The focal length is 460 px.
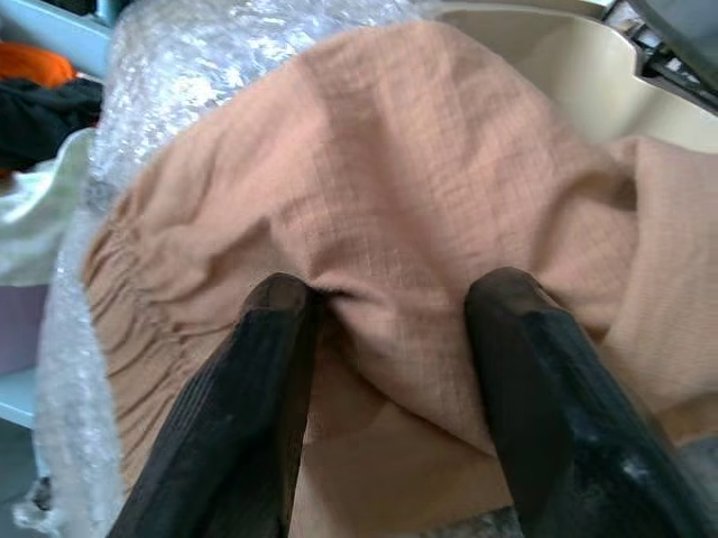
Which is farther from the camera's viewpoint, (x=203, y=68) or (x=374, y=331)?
(x=203, y=68)

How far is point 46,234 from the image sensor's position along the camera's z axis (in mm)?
396

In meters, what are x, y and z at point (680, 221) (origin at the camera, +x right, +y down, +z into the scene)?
(0.063, -0.009, 0.089)

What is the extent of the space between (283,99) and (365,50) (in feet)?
0.09

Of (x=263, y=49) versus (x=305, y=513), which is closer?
(x=305, y=513)

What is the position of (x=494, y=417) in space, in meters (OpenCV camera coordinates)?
(0.023, 0.027, 0.080)

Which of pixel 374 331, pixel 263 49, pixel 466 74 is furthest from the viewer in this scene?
pixel 263 49

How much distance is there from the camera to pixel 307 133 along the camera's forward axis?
100mm

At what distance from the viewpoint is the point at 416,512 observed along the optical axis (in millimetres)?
91

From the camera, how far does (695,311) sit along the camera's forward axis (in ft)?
0.27

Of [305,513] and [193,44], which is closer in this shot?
[305,513]

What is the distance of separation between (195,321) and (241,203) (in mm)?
34

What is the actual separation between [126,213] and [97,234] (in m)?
0.01

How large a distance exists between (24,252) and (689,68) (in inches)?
22.23

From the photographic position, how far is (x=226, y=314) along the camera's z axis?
111 mm

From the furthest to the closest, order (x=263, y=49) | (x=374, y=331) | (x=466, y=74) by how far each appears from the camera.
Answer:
(x=263, y=49) > (x=466, y=74) > (x=374, y=331)

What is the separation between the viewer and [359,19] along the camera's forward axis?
0.501 feet

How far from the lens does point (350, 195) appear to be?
94mm

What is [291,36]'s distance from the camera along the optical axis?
145 millimetres

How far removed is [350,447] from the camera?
90 mm

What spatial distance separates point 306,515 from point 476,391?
0.04m

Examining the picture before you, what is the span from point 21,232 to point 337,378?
410 millimetres

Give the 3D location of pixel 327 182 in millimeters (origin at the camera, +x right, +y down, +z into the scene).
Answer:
(-7, -17, 94)
